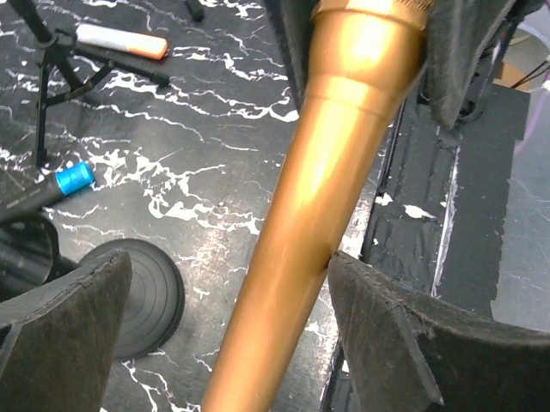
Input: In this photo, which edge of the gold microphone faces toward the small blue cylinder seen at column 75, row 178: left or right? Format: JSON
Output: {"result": "left"}
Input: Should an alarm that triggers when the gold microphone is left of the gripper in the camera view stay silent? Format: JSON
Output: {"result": "yes"}
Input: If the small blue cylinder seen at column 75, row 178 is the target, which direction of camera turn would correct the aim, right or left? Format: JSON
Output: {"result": "left"}
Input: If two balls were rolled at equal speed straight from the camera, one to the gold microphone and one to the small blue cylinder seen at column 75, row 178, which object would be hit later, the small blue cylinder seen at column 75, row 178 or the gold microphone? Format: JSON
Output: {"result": "the small blue cylinder"}
